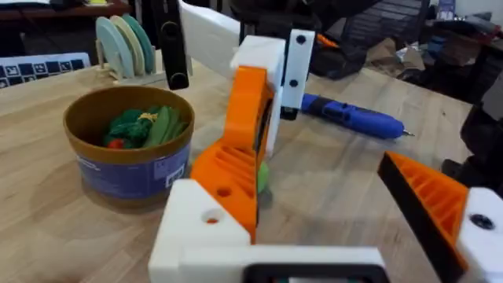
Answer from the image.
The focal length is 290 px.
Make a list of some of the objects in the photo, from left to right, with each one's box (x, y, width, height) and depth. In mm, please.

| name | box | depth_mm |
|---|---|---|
| black and white checkered board | [0, 53, 90, 36] | 1263 |
| brown round bowl | [64, 86, 131, 120] | 294 |
| light green round object | [96, 17, 38, 61] | 523 |
| green toy vegetable | [103, 106, 57, 43] | 316 |
| red toy vegetable | [107, 138, 17, 11] | 314 |
| pastel toy plate | [110, 16, 35, 59] | 525 |
| green toy vegetable | [142, 106, 28, 42] | 324 |
| green toy vegetable | [161, 109, 18, 34] | 340 |
| green toy vegetable | [173, 122, 15, 16] | 338 |
| green toy vegetable | [257, 162, 12, 31] | 394 |
| blue electric screwdriver | [301, 94, 112, 45] | 550 |
| black mesh office chair | [341, 0, 89, 48] | 1724 |

